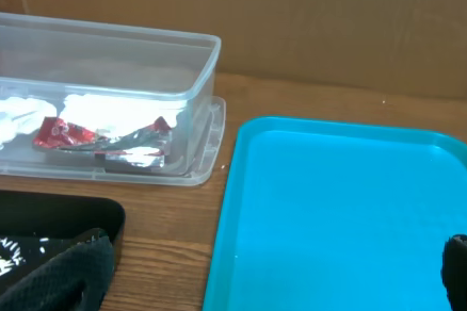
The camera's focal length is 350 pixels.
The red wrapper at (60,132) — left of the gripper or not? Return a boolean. true
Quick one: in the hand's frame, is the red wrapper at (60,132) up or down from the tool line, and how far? 7.6 cm down
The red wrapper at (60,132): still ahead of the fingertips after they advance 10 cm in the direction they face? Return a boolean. true
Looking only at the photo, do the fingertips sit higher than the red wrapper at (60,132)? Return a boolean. false
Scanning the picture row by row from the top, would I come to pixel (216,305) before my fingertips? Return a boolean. false
